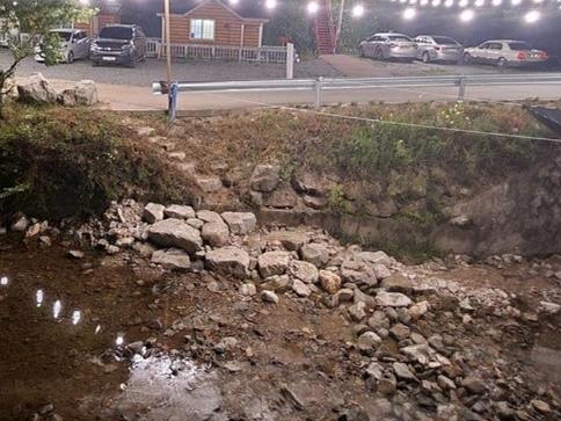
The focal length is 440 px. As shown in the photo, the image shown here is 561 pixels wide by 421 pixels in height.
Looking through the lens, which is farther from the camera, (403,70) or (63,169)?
(403,70)

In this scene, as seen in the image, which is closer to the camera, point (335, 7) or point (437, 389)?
point (437, 389)

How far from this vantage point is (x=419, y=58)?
84.7 ft

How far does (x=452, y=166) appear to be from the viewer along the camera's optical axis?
10161mm

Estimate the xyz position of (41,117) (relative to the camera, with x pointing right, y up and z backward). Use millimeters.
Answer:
(-5250, 2037, -8974)

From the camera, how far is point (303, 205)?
29.3 feet

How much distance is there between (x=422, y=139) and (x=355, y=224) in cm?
284

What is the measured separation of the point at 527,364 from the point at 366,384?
2.60 m

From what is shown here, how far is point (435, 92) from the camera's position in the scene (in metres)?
13.7

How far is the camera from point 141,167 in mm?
8208

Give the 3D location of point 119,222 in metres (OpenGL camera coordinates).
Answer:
(-2.89, -0.18, -7.62)

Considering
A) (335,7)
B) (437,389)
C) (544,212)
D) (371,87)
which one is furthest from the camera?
(335,7)

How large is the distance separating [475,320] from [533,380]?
1.19 metres

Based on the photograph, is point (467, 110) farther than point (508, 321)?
Yes

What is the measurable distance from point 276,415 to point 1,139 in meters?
6.81

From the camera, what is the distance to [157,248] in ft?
23.9

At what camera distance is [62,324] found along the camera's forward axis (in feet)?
18.7

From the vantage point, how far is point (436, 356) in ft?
20.2

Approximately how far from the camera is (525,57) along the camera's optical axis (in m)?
24.0

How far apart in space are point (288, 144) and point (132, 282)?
4.66 meters

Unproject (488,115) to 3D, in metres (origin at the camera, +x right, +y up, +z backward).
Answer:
(5.28, 2.51, -11.54)

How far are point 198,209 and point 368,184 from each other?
12.0 feet

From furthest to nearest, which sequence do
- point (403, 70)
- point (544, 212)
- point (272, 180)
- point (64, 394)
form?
1. point (403, 70)
2. point (544, 212)
3. point (272, 180)
4. point (64, 394)
